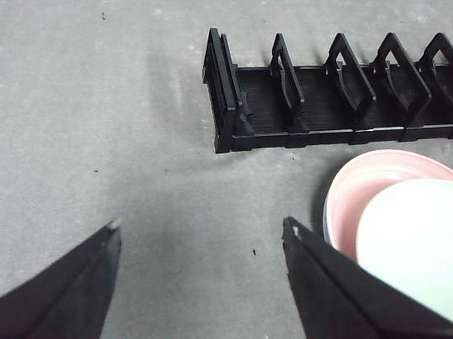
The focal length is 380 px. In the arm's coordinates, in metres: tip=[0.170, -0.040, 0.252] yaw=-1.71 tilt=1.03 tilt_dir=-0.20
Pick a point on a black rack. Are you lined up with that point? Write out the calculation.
Black rack: at (329, 106)
Spot straight below the gripper: below the image
Offset right in the image ≈ 0.177 m
Offset up in the image ≈ 0.266 m
Image right, in the arm's axes = (cos(yaw), sin(yaw)) = (cos(-1.71), sin(-1.71)) = (-0.139, -0.990)
Image up, in the arm's axes = (-sin(yaw), cos(yaw)) = (0.990, -0.139)
Move = offset right × image right + offset up × image up = 0.177 × (-0.139, -0.990) + 0.266 × (0.990, -0.139) = (0.239, -0.212) m
New position = tip + move = (0.170, -0.040) + (0.239, -0.212) = (0.409, -0.252) m
Length of the move = √(0.239² + (-0.212)²) = 0.319 m
Lined up (within 0.02 m)? 0.319 ≥ 0.02, so no
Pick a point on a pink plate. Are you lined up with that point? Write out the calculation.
Pink plate: at (354, 190)
Spot straight below the gripper: below the image
Offset right in the image ≈ 0.187 m
Offset up in the image ≈ 0.158 m
Image right, in the arm's axes = (cos(yaw), sin(yaw)) = (cos(-1.71), sin(-1.71)) = (-0.139, -0.990)
Image up, in the arm's axes = (-sin(yaw), cos(yaw)) = (0.990, -0.139)
Move = offset right × image right + offset up × image up = 0.187 × (-0.139, -0.990) + 0.158 × (0.990, -0.139) = (0.130, -0.207) m
New position = tip + move = (0.170, -0.040) + (0.130, -0.207) = (0.300, -0.247) m
Length of the move = √(0.130² + (-0.207)²) = 0.244 m
Lined up (within 0.02 m)? 0.244 ≥ 0.02, so no
